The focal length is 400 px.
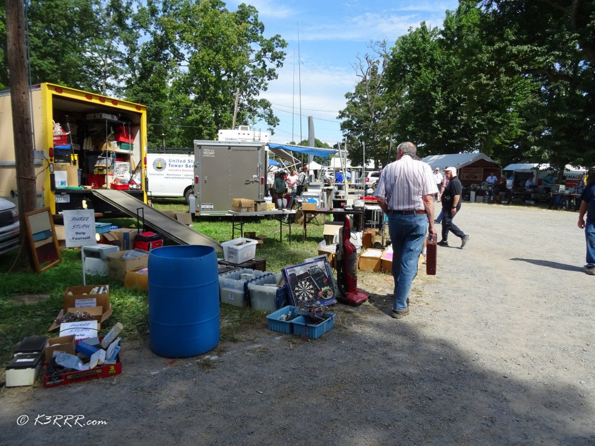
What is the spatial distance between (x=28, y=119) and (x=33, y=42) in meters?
26.3

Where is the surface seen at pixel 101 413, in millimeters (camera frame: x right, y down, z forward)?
(-1389, 1348, 2867)

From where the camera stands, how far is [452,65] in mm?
33906

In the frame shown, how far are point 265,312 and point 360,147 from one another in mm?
52754

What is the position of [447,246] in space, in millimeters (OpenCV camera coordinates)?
(3630, 571, 9820)

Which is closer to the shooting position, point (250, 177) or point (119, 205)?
point (119, 205)

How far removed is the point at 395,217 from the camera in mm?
4848

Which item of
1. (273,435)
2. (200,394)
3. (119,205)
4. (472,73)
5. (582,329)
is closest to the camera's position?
(273,435)

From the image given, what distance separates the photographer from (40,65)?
87.1 ft

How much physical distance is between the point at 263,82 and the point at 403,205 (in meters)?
37.8

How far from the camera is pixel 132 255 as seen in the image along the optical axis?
20.5 ft

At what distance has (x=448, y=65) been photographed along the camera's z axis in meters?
35.5

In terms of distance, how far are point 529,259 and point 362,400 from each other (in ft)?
22.7

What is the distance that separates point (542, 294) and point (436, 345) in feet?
9.55

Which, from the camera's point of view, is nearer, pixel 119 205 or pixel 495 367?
pixel 495 367

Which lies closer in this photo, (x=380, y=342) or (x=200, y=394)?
(x=200, y=394)

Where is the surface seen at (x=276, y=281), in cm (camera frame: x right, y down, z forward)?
(-29, 81, 560)

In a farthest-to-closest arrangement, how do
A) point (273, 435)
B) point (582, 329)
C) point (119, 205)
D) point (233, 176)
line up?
point (233, 176)
point (119, 205)
point (582, 329)
point (273, 435)

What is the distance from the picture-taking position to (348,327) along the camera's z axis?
464 centimetres

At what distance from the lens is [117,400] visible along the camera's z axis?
3027 millimetres

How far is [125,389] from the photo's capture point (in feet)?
10.4

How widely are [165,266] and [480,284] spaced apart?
5131mm

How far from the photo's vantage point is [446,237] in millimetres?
9867
